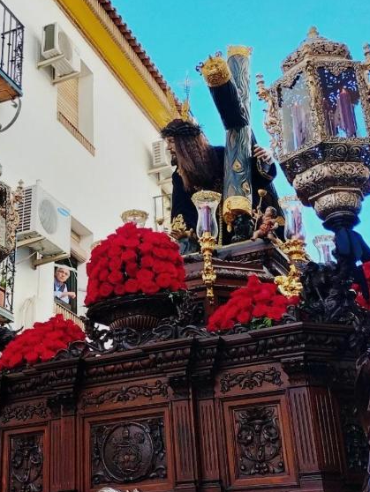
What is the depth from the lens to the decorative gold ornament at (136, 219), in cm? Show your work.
Edges: (121, 214), (148, 220)
Real span across the line of sight ≈ 21.1 cm
Span in pixels = √((148 − 121)² + (220 − 214)²) = 28 px
Focal length ≈ 740 px
Distance from the camera = focal length × real span / span in pixels = 740 × 21.1 / 28 = 557.6 cm
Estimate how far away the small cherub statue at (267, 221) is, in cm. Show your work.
Edges: (271, 207), (264, 239)
Real span across the line of sight ≈ 25.7 cm
Span in pixels = √((271 − 264)² + (239 − 207)²) = 33 px
Distance from the camera = focal length × real span / span in pixels = 740 × 25.7 / 33 = 576.3 cm
